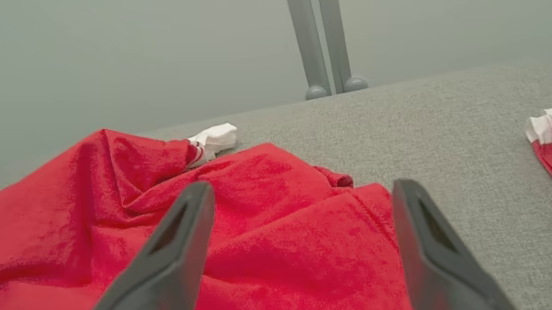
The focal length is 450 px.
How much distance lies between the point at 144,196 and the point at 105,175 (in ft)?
0.105

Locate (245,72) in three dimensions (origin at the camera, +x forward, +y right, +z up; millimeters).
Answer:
(779, -53, 143)

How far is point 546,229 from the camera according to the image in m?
0.247

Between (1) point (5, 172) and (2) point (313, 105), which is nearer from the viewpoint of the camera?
(2) point (313, 105)

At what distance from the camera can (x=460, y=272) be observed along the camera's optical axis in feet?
0.264

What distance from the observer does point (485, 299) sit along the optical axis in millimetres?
75

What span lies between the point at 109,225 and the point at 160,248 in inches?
10.08

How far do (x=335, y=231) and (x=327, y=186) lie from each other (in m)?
0.042

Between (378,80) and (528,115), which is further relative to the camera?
(378,80)

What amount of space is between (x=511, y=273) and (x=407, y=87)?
257 mm

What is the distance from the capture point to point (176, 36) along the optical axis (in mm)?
752

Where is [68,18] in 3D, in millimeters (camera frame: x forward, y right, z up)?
(747, -343, 226)

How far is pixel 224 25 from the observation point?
2.414 ft

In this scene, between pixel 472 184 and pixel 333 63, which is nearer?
pixel 472 184

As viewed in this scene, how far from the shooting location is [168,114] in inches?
32.87

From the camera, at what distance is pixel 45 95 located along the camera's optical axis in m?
0.831

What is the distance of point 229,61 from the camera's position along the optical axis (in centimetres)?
77.0

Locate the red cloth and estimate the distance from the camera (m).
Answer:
[269, 305], 0.246 m
